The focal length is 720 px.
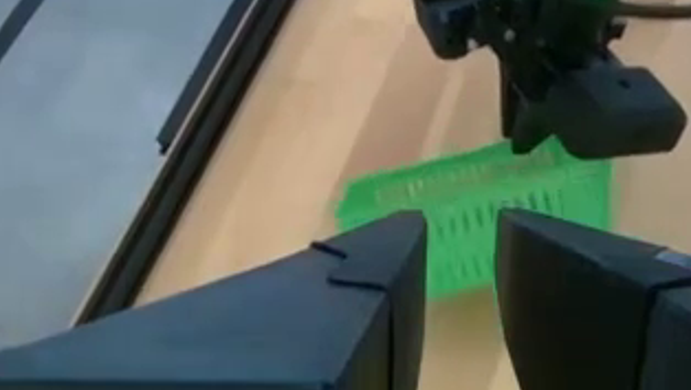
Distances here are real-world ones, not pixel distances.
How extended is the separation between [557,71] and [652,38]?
7.10 inches

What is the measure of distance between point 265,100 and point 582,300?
19.61 inches

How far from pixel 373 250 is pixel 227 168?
17.98 inches

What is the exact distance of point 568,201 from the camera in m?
0.41

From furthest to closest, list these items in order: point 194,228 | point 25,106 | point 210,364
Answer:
point 25,106, point 194,228, point 210,364

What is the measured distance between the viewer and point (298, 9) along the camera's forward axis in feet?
1.94

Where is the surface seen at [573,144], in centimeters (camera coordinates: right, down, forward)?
(11.6, -2.6, 35.6)

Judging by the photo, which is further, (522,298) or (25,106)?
(25,106)

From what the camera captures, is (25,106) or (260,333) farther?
(25,106)

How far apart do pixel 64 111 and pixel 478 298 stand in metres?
1.69

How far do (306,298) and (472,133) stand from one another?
0.45 meters

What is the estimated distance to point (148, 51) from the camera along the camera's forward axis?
1944mm

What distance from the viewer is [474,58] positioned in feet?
1.74

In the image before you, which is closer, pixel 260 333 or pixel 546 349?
pixel 260 333

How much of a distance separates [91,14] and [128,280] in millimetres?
1772

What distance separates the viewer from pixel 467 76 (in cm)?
52.7

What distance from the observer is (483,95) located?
516mm

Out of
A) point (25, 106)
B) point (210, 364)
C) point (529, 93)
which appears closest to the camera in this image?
point (210, 364)

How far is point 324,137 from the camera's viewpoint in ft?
1.74

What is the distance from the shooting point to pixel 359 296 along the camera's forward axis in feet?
0.23

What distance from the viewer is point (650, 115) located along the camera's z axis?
343 millimetres

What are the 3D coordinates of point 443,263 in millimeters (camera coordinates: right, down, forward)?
(60, 41, 435)

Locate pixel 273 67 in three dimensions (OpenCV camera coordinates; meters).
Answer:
(-0.056, -0.103, 0.571)
